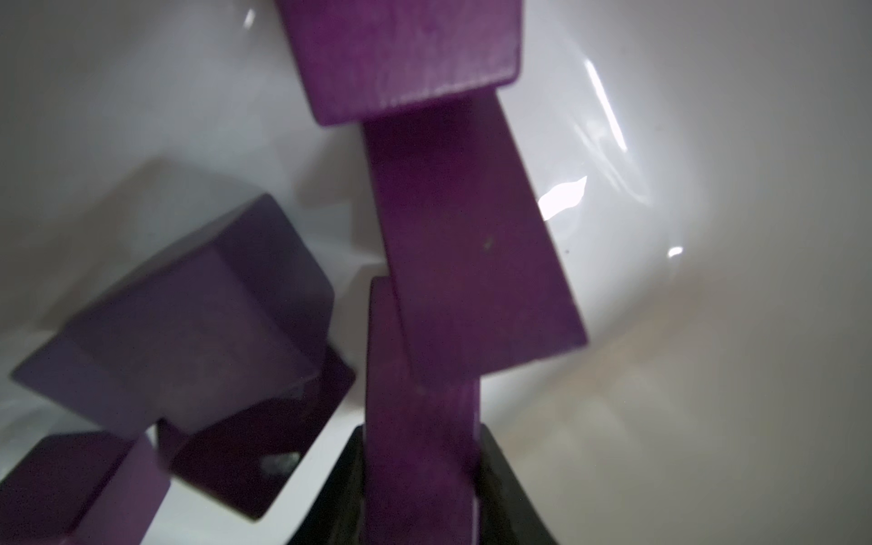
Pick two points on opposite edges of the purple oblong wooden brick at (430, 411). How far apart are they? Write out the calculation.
Physical size ≈ 2.8 cm
Edge pixels: (365, 411), (478, 411)
Size in the image = 478 - 365 = 113 px
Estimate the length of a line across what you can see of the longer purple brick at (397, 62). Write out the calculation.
Physical size ≈ 2.8 cm
Edge pixels: (296, 62), (519, 62)
Size in the image = 519 - 296 = 223 px
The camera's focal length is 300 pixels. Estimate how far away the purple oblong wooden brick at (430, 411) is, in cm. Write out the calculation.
Depth = focal length · physical size / size in the image = 300 · 2.8 / 113 = 7.4 cm
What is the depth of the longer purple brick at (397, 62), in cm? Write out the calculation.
Depth = focal length · physical size / size in the image = 300 · 2.8 / 223 = 3.8 cm
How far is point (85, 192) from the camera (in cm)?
6.9
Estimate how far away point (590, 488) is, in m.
0.09
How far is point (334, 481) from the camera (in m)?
0.07
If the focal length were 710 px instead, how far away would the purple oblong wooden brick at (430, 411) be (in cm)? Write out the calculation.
Depth = focal length · physical size / size in the image = 710 · 2.8 / 113 = 17.6 cm
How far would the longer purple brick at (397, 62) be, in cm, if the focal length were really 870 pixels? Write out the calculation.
Depth = focal length · physical size / size in the image = 870 · 2.8 / 223 = 10.9 cm
